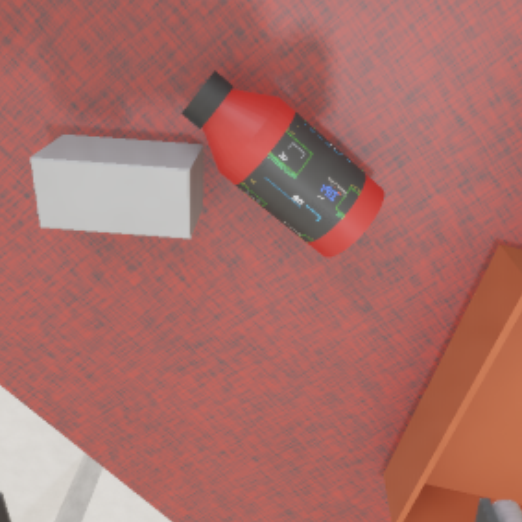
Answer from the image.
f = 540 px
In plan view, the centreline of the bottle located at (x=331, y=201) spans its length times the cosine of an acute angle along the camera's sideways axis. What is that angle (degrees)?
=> 40°
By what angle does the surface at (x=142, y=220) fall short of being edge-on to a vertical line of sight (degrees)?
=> 90°
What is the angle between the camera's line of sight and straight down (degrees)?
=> 28°
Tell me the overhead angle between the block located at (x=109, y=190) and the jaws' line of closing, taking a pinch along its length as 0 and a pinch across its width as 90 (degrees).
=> 5°
